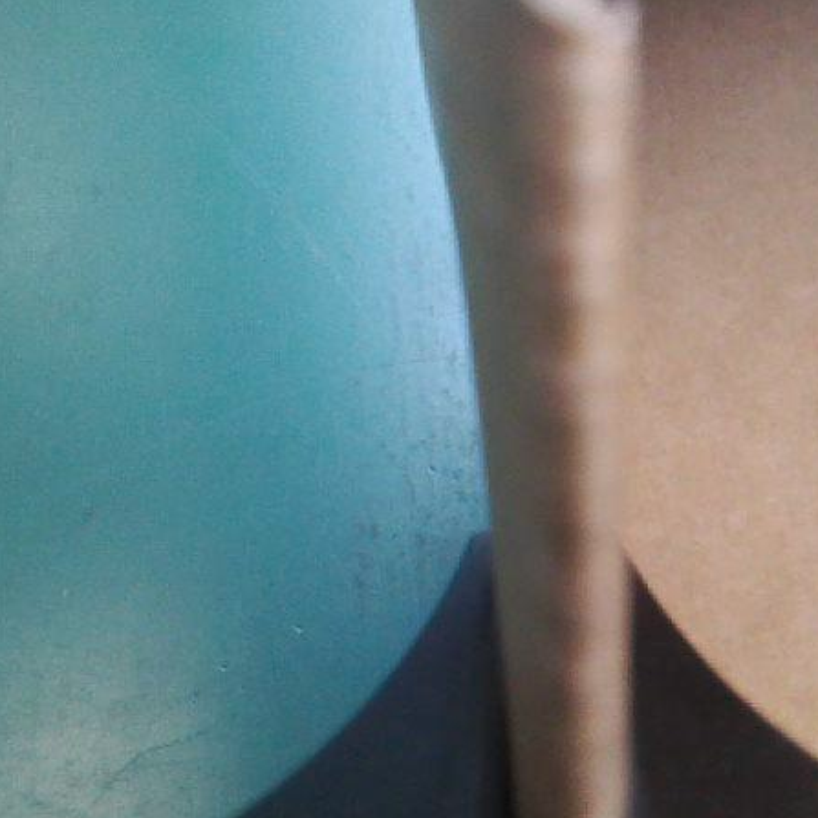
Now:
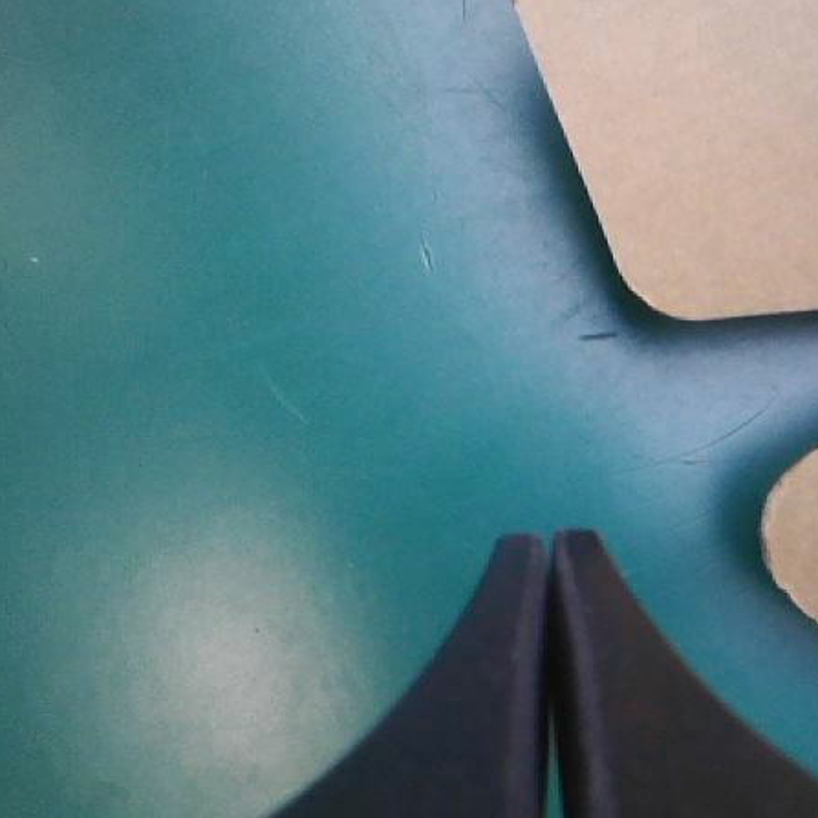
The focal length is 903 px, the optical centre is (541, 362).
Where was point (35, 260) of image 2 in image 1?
out of view
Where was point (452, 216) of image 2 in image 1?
out of view
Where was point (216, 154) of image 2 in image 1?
out of view
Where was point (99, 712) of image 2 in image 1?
out of view
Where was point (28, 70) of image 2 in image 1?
out of view
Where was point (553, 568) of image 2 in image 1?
on the gripper
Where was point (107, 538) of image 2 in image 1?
out of view
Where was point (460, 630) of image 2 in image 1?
on the gripper
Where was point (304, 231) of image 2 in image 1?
out of view
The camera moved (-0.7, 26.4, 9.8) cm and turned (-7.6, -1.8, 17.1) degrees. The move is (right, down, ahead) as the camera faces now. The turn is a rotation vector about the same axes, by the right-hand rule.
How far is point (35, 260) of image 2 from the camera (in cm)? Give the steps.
Same point in image 1: out of view, so can't triangulate
Depth by eye ~ 24.1 cm
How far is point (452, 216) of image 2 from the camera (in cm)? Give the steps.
Same point in image 1: out of view, so can't triangulate
Depth by eye ~ 24.1 cm
